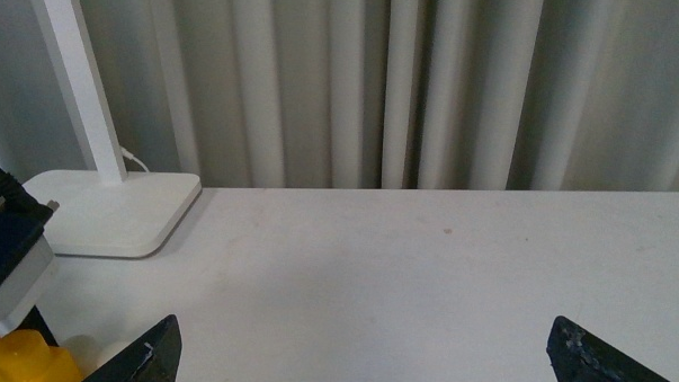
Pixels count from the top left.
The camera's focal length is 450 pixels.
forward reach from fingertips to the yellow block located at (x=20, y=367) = 8 cm.
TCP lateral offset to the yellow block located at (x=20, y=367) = 16 cm to the left.
